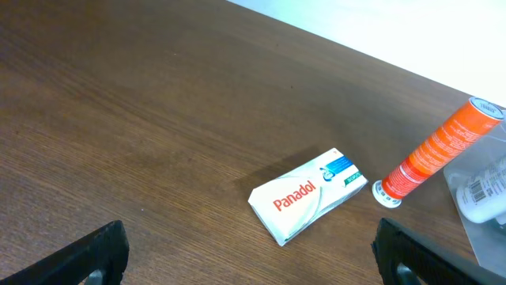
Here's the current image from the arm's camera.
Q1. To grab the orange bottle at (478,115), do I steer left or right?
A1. right

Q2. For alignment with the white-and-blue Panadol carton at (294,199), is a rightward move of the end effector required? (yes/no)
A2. Yes.

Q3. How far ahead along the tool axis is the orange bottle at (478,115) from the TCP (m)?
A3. 0.116 meters.

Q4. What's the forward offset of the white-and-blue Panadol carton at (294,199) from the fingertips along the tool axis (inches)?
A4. About 4.5 inches along the axis.

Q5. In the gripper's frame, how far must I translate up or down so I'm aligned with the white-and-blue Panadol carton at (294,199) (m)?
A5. Go 0.075 meters down.

